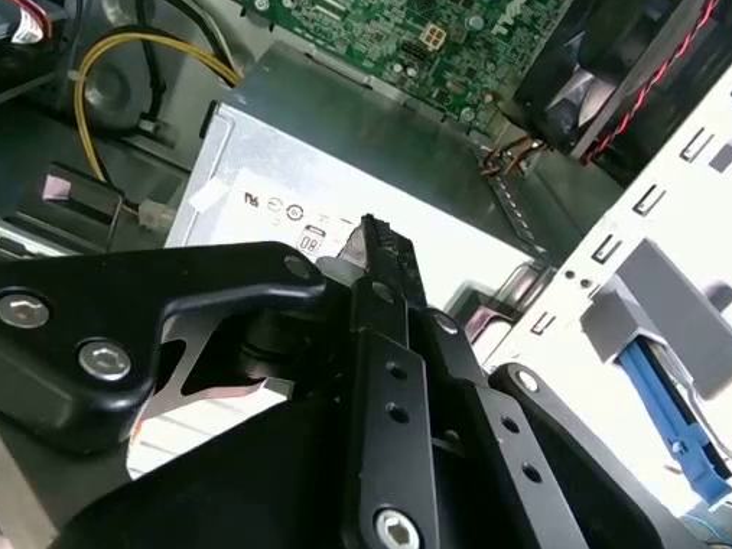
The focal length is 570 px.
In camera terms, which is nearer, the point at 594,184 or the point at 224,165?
the point at 224,165

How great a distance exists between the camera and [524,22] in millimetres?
316

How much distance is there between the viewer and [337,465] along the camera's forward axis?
0.073m

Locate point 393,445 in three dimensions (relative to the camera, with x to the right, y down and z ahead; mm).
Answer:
(4, 22, 75)

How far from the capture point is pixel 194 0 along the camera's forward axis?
1.022ft

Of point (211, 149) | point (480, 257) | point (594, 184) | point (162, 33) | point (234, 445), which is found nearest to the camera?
point (234, 445)

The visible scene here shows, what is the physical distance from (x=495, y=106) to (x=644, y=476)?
0.380 metres

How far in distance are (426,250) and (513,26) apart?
16.4 cm

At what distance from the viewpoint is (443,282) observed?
0.233 meters

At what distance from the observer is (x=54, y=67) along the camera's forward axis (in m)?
0.317

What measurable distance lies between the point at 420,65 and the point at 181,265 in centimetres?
26.5

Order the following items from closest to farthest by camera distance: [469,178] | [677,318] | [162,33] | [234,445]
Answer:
[234,445] < [469,178] < [162,33] < [677,318]

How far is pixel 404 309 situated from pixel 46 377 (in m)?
0.070

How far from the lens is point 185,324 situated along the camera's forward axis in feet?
0.297

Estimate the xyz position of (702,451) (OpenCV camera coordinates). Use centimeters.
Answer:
(18.0, 9.5, 31.1)

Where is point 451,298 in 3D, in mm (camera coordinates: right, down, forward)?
(35, 10, 237)

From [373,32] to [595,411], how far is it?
0.350 meters

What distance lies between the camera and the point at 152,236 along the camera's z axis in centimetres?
27.5

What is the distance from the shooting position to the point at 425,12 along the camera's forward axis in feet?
1.024

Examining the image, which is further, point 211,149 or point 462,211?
point 462,211

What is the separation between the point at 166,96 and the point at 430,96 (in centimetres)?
15.8

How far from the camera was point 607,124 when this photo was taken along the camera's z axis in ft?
0.660
